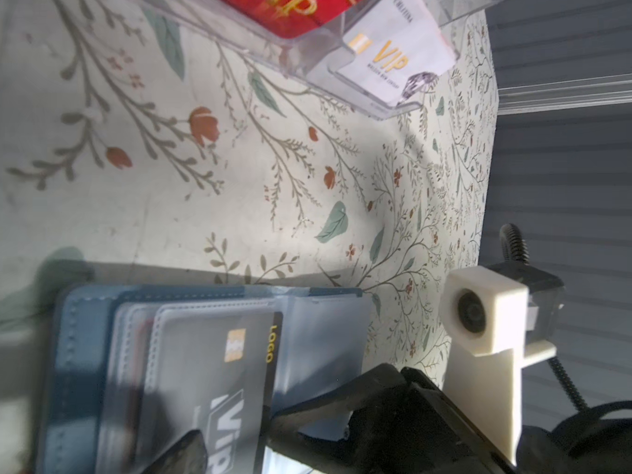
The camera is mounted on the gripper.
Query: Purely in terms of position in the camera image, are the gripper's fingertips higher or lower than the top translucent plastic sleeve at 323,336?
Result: Lower
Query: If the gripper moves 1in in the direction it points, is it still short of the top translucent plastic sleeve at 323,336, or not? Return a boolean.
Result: True
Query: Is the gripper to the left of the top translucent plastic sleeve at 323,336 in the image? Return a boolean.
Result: False
